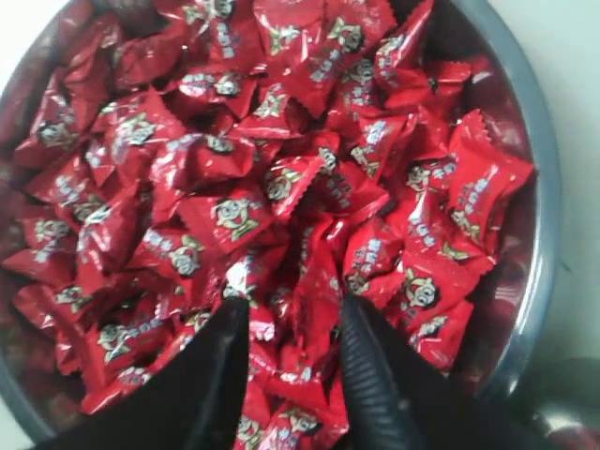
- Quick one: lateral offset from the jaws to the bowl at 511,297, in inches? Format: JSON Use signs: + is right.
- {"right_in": 2.8}
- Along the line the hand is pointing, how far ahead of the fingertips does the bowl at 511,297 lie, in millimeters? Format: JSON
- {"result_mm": 32}
